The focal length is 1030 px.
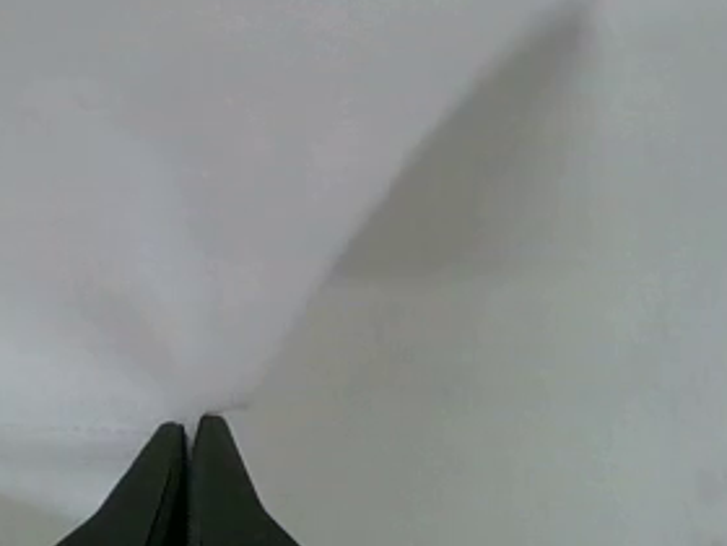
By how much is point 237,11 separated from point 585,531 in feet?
0.955

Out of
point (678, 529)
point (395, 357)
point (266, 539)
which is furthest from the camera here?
point (395, 357)

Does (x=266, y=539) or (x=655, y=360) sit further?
(x=655, y=360)

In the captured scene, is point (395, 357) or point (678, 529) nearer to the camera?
point (678, 529)

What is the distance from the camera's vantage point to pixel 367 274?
1.477ft

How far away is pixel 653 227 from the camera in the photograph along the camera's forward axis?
15.98 inches

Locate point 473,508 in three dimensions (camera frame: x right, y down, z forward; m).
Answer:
(0.041, 0.090, 0.397)

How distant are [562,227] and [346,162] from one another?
10.2cm

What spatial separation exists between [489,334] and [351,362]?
0.198 feet

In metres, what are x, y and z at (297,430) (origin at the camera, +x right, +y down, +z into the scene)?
(-0.029, 0.068, 0.439)

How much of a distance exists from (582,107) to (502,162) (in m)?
0.038

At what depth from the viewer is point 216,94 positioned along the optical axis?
0.477m

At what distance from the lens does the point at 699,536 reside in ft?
1.190

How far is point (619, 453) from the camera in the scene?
383 millimetres

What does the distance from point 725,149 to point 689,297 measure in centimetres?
5.9

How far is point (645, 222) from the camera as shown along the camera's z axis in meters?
0.408

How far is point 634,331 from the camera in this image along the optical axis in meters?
0.395

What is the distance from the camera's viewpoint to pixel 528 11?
46.1cm

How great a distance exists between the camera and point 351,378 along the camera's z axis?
43.7 cm

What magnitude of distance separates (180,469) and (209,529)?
23mm

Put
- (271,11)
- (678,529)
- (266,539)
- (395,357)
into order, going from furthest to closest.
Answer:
(271,11) → (395,357) → (678,529) → (266,539)

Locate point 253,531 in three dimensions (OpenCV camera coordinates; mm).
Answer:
(-11, 26, 100)

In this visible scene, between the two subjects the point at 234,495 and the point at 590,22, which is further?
the point at 590,22
